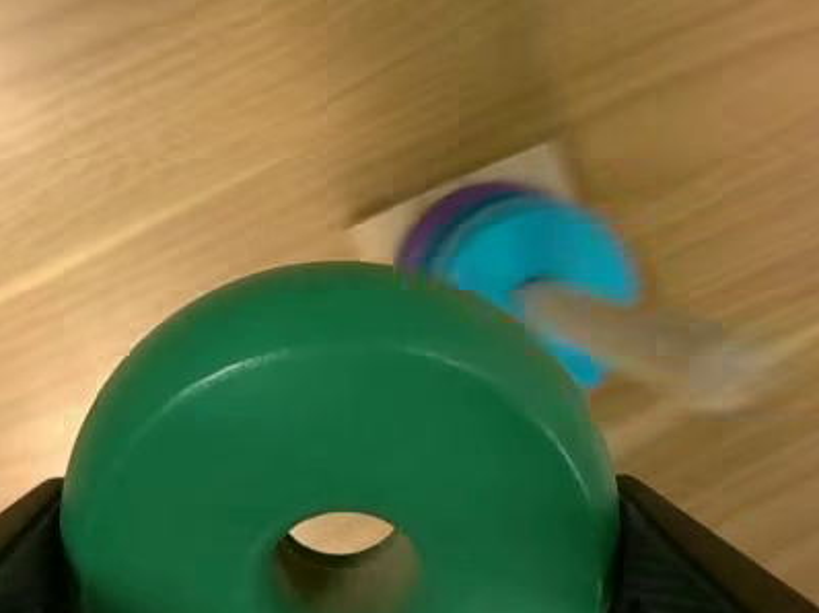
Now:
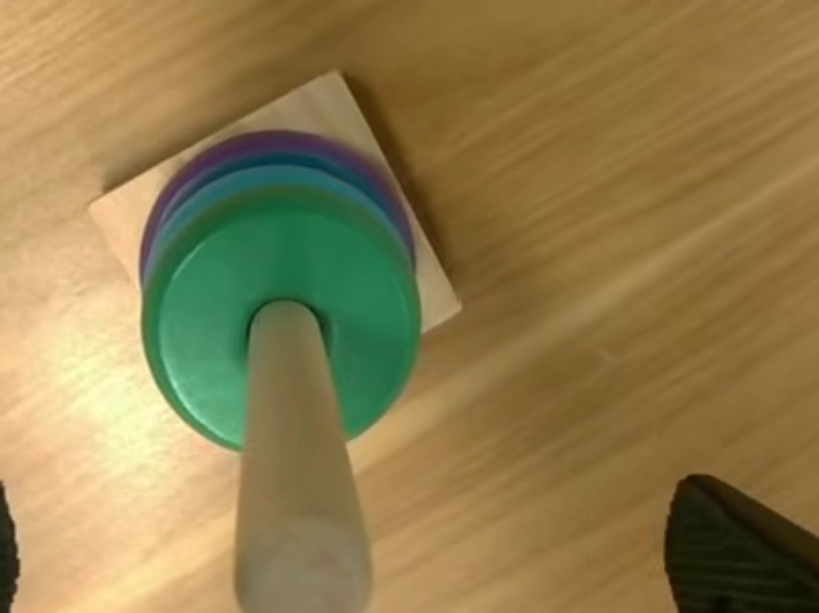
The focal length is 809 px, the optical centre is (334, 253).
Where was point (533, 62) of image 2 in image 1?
[695, 173]
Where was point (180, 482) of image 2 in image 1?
hidden
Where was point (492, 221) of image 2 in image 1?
[655, 297]
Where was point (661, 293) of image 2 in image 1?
[792, 370]
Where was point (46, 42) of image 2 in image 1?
[322, 125]
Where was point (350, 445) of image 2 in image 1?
hidden
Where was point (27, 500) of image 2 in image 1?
hidden
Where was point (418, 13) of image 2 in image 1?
[608, 128]
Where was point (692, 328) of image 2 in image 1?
[817, 403]
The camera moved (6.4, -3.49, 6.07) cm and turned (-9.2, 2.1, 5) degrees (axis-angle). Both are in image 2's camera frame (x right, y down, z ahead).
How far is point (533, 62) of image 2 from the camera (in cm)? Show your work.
Same point in image 1: (695, 173)
Lens distortion: small
With the camera's turn undone = (695, 173) rotated by (9.2, -2.1, -5) degrees = (657, 10)
Shift in x = 657 − 533 = 124 px
Pixels from centre = 657 − 334 = 323 px
Depth = (focal length × move right − pixels from centre × move ahead) / shift = (809 × 6.4 − 323 × 6.07) / 124 = (5177.6 − 1960.61) / 124 = 3216.99 / 124 = 25.9 cm
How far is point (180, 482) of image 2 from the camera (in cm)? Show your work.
Same point in image 1: hidden, so can't triangulate
Depth ≈ 27.3 cm
